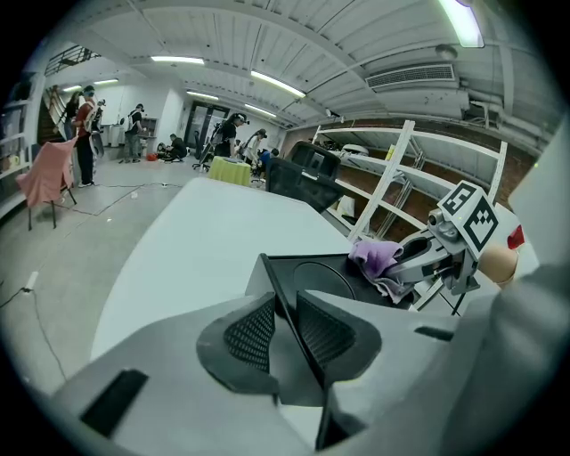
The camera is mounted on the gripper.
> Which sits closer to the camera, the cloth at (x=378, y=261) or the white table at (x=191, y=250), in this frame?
That would be the cloth.
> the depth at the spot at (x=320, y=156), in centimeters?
Close to 66.9 centimeters.
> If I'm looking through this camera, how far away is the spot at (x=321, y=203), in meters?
That's 0.903 meters.
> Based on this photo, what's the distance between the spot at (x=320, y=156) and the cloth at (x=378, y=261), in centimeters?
Around 65.8 centimeters.
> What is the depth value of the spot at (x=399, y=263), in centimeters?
I'd estimate 16.4 centimeters.
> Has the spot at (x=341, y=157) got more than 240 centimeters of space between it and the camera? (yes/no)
No
